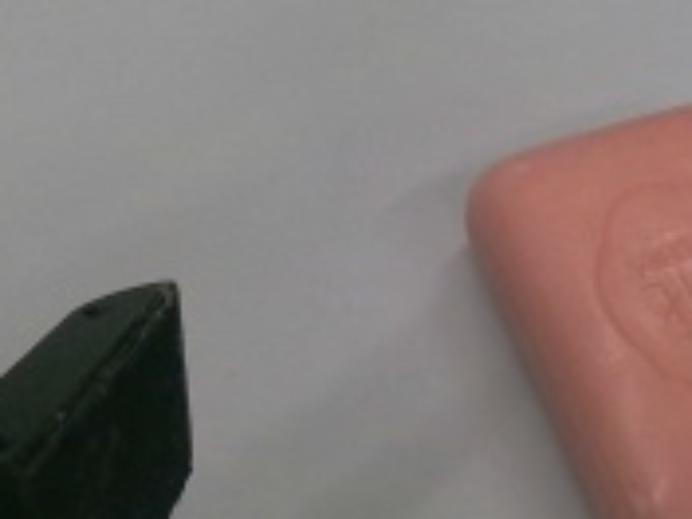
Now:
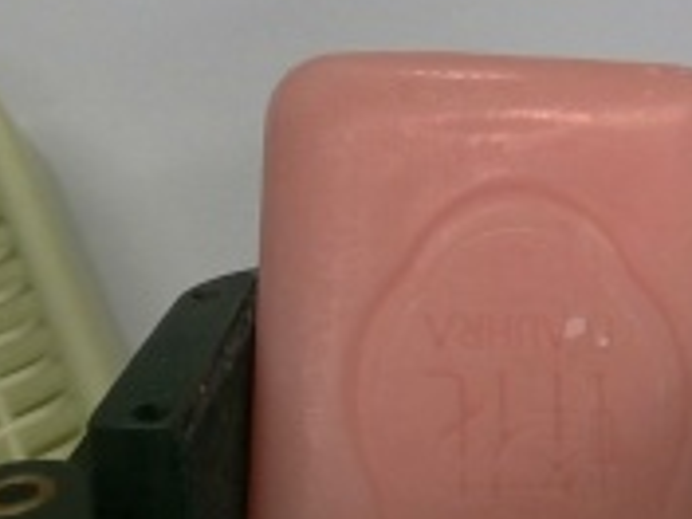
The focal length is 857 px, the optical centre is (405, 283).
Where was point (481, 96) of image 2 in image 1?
moved
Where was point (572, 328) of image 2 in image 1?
moved
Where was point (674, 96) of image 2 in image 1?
moved
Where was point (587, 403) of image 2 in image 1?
moved
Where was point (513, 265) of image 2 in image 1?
moved
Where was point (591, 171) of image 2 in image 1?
moved
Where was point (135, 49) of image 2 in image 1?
out of view
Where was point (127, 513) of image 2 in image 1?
on the gripper
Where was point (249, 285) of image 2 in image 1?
on the gripper
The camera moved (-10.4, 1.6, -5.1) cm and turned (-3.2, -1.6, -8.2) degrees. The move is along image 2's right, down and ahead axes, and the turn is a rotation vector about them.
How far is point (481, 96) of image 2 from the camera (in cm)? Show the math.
Match in image 1: it moved, so can't triangulate
Estimated depth ≈ 8.4 cm
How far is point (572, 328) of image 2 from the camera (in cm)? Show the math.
Match in image 1: it moved, so can't triangulate
Estimated depth ≈ 8.0 cm
